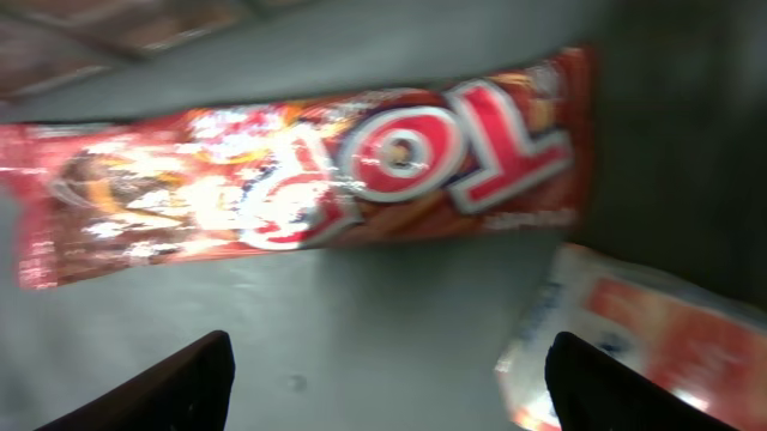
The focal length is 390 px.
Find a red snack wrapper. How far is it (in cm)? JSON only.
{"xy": [398, 163], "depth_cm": 10.3}
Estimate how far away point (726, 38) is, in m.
0.111
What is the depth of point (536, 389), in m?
0.114
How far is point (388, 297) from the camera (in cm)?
13.3
